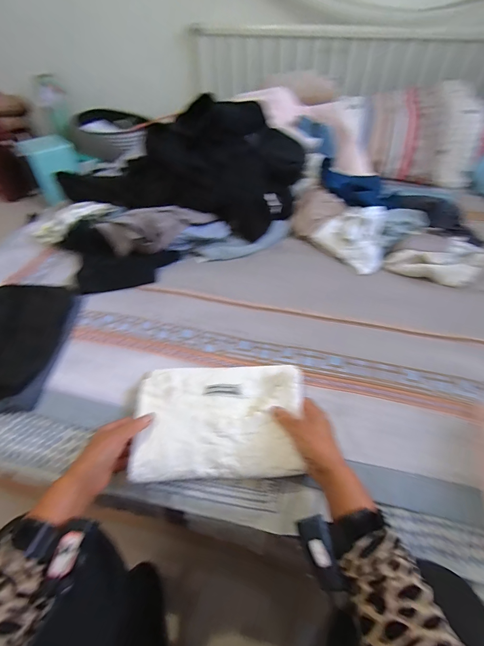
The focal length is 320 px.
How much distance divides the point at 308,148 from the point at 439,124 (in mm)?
484

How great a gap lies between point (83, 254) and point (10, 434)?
452mm

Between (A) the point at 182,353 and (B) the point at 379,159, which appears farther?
(B) the point at 379,159

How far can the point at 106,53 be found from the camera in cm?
180.6

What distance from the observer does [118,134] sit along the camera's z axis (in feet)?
6.406

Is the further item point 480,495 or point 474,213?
point 474,213

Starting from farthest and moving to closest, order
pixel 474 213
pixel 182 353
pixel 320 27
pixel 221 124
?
1. pixel 320 27
2. pixel 474 213
3. pixel 221 124
4. pixel 182 353

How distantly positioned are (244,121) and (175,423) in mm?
721

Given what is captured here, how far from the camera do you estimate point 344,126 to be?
1155mm

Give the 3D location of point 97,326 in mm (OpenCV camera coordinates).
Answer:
(-301, 8, 667)

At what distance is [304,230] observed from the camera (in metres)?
0.893

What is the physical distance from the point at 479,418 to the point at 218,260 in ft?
2.039

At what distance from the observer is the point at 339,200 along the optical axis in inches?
37.08

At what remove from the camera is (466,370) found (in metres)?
0.536

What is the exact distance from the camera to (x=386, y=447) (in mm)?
493

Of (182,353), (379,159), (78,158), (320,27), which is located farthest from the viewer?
(78,158)

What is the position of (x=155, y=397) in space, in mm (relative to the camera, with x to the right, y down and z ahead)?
(-143, 123, 528)

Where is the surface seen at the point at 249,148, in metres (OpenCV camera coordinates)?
(0.019, -0.436, 0.798)

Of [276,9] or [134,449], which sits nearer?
[134,449]

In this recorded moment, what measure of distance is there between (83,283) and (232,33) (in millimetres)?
1695

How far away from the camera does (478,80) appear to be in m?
1.483

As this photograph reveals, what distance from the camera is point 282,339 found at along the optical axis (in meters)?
0.688

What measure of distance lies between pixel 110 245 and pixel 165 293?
0.650 feet
